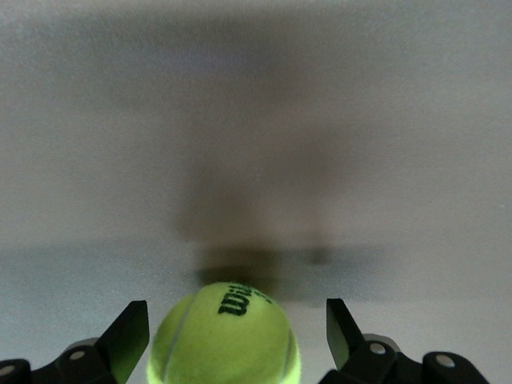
I need to line up with the tennis ball. How far sideways? Answer in a sentence.
Answer:
My estimate is 0.2 cm to the left.
